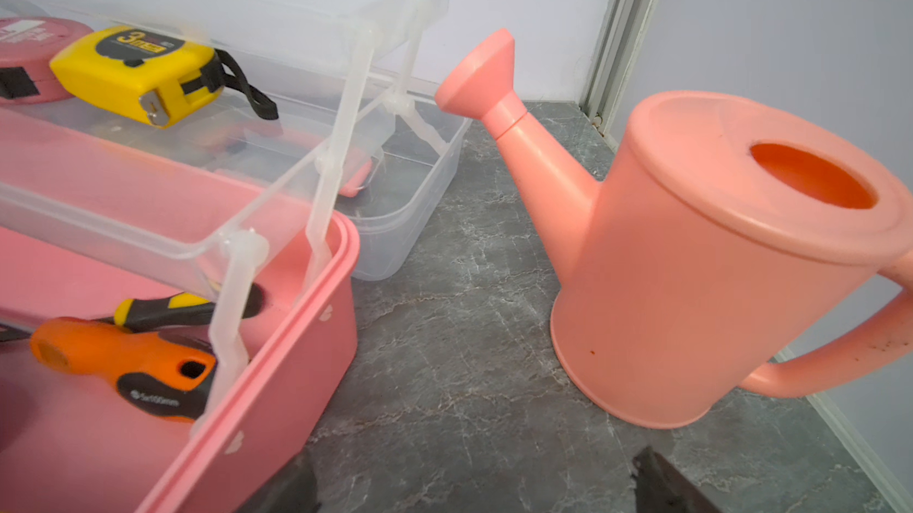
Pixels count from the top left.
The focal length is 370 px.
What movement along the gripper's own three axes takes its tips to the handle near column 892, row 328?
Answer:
Head 15.4 cm to the right, 1.0 cm up and 5.1 cm forward.
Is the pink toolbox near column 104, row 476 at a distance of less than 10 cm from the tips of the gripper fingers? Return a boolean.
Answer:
False
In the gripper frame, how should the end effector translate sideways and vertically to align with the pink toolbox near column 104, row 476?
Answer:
Aligning the claw with the pink toolbox near column 104, row 476 in the gripper's frame takes 15.0 cm to the left and 4.9 cm down.
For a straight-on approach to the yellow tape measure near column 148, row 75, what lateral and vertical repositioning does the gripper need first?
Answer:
Jog 14.9 cm to the left and 8.7 cm up.
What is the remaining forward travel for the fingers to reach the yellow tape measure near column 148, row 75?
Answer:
I'd say 12.2 cm.
